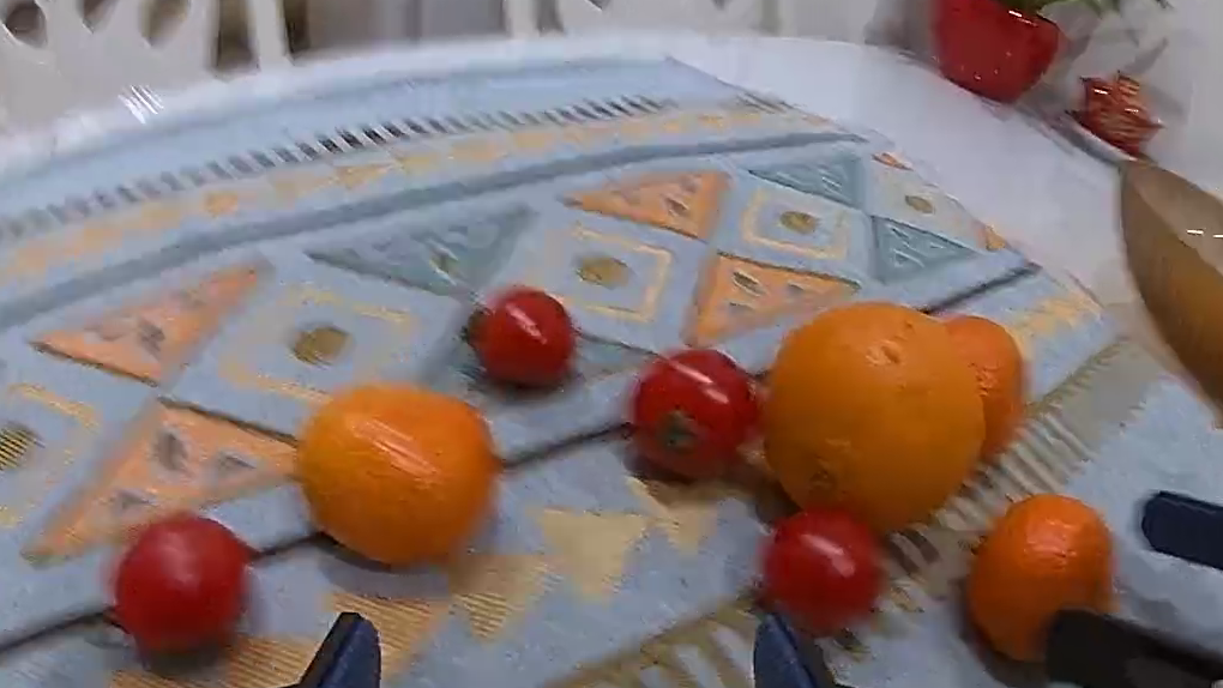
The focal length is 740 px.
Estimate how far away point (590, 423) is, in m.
0.204
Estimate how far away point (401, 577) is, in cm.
16.3
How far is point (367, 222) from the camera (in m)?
0.257
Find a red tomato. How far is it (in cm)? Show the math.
Location: (693, 405)
Edge pixels: (694, 350), (694, 477)
Size in pixels = 477 - 350 = 127 px
Real size ≈ 3.2 cm
Depth = focal length · real size / size in pixels = 740 · 3.2 / 127 = 18.6 cm
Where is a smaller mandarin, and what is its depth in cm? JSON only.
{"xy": [1046, 557], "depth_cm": 14.8}
